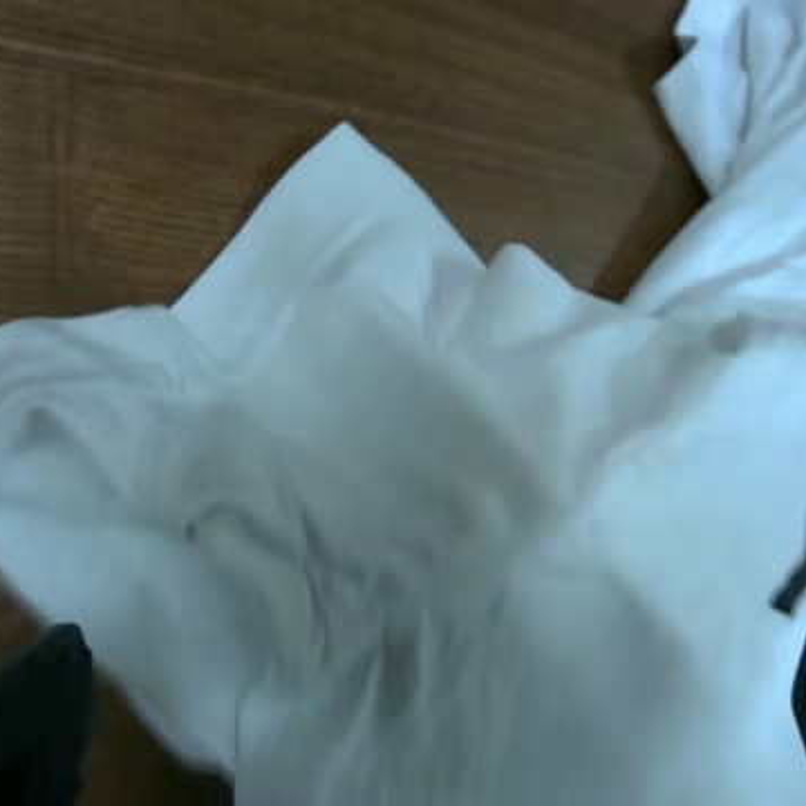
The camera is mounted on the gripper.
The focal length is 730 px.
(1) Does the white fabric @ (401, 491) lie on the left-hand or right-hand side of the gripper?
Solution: left
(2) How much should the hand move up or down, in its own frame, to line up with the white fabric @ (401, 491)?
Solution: down 0.8 inches
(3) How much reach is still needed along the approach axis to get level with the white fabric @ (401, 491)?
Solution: roughly 2.9 inches
